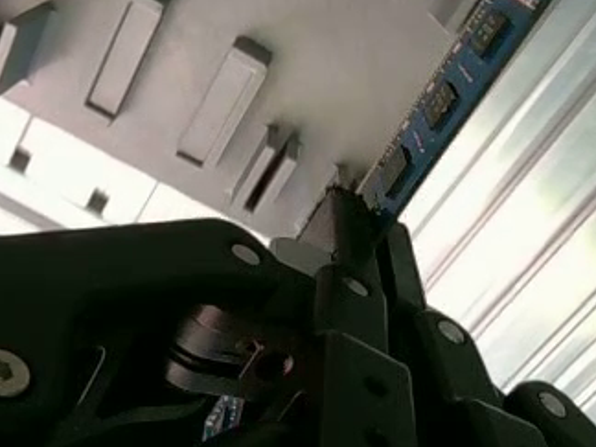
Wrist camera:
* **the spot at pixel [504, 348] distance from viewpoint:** 38.1 cm
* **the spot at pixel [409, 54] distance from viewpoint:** 31.3 cm
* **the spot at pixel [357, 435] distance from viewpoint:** 8.4 cm
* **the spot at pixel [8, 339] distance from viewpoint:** 7.9 cm
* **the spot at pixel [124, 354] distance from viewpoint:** 10.4 cm
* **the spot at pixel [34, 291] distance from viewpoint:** 8.8 cm
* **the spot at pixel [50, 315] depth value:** 8.5 cm
